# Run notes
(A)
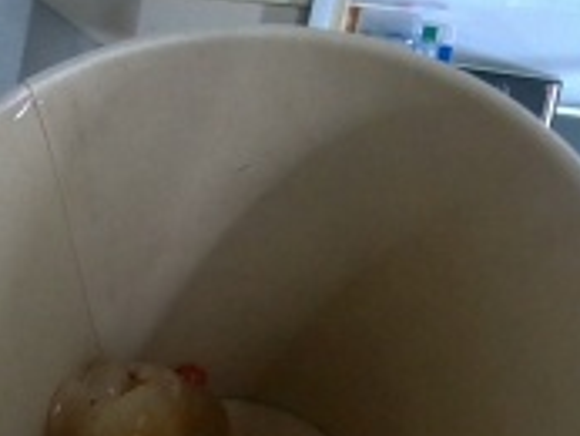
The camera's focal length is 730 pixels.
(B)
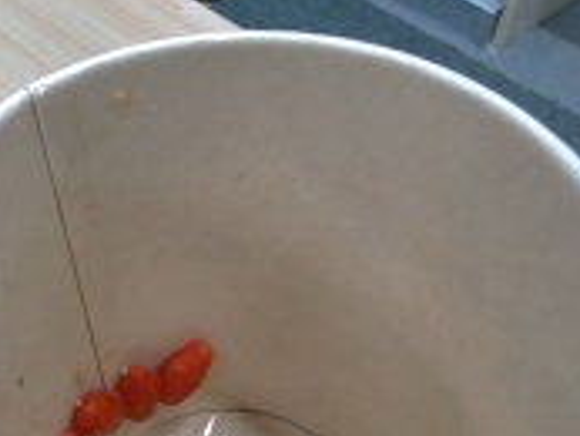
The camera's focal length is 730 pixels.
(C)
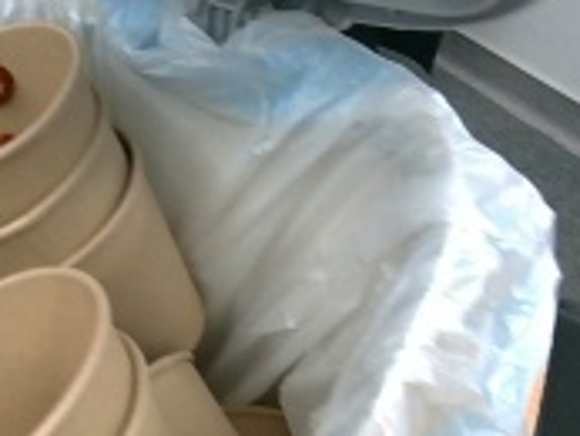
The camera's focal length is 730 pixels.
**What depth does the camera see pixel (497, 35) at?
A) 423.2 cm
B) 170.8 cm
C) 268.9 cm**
B) 170.8 cm

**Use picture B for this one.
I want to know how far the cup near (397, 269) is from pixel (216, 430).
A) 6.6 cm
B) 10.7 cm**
A) 6.6 cm

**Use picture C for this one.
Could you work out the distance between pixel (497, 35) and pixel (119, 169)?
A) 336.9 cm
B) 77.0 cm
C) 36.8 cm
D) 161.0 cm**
D) 161.0 cm

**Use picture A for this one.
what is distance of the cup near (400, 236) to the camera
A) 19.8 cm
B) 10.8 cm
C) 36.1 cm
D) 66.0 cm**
B) 10.8 cm

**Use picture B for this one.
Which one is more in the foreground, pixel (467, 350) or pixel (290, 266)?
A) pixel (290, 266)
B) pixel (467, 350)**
B) pixel (467, 350)

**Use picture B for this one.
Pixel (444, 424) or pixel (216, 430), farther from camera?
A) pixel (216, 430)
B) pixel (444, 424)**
A) pixel (216, 430)

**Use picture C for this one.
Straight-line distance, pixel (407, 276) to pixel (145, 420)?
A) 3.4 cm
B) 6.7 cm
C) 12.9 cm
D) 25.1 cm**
B) 6.7 cm

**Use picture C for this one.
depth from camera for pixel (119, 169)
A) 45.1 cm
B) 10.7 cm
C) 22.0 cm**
C) 22.0 cm

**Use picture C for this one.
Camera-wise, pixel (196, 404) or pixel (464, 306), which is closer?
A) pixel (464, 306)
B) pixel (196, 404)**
A) pixel (464, 306)

